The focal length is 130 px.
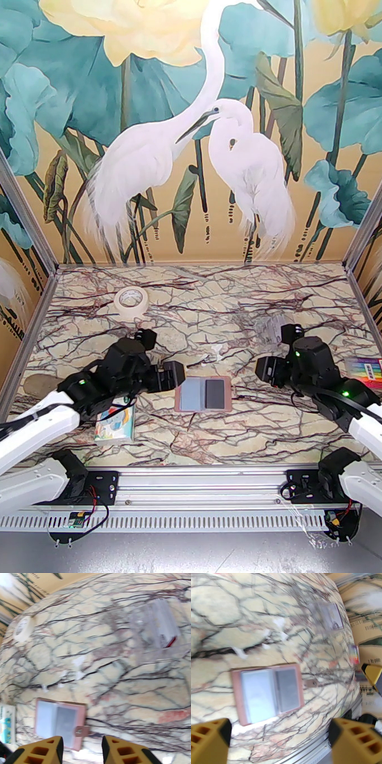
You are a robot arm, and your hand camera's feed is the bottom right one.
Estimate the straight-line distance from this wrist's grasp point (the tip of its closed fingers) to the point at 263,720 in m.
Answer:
0.144

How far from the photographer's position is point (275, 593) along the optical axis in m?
0.276

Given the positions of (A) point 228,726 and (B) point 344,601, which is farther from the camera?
(B) point 344,601

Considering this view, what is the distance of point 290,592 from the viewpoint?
311mm

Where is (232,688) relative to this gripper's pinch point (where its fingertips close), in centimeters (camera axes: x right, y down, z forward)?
(-8.2, -0.8, 10.6)

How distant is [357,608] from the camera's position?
58.6 centimetres

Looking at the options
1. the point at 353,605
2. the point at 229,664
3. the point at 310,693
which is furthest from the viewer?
the point at 353,605

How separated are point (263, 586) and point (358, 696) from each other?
2.193 ft

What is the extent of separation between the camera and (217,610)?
18.4 centimetres

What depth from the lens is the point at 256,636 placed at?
0.774ft

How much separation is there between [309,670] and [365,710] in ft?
1.964

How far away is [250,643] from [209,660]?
0.085 meters

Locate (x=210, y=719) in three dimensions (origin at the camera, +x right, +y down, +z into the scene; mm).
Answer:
(-125, 86, 165)

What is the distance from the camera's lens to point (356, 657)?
553 millimetres

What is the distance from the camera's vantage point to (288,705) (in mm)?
258

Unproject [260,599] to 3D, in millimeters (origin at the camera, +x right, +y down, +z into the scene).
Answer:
(-58, -156, 246)

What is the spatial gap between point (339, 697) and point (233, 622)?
1.386ft

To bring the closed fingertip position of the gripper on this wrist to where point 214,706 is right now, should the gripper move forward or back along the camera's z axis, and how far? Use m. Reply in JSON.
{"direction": "forward", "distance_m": 0.081}

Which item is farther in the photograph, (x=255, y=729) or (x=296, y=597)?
(x=296, y=597)

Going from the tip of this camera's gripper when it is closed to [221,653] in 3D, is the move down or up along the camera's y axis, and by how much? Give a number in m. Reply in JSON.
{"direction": "up", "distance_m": 0.067}

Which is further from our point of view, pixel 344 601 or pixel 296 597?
pixel 344 601

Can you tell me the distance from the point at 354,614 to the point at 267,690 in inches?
27.38

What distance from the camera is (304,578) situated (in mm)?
371

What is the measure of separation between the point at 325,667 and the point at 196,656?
345 mm

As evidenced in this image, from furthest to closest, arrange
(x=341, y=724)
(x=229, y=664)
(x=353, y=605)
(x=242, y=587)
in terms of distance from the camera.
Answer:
(x=353, y=605)
(x=242, y=587)
(x=229, y=664)
(x=341, y=724)

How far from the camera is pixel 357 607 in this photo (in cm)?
58.6

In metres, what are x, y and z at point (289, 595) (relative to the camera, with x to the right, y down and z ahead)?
(0.011, -0.204, 0.307)
